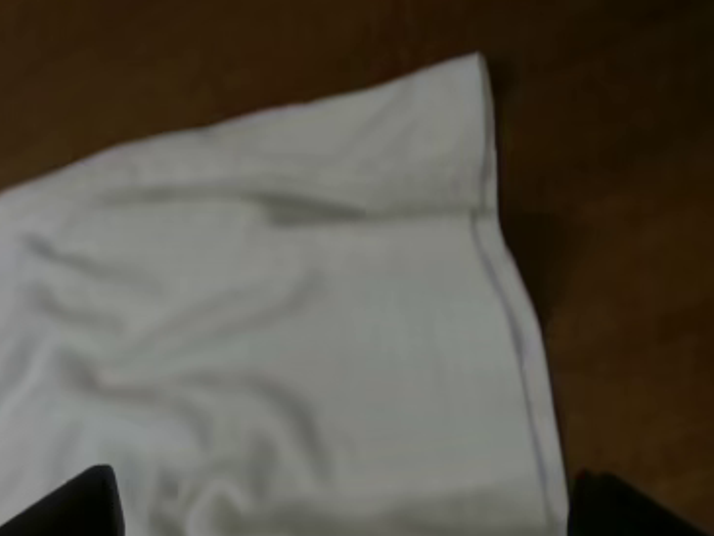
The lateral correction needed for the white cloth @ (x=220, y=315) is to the left.
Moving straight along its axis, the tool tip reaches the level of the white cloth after fifteen centimetres.
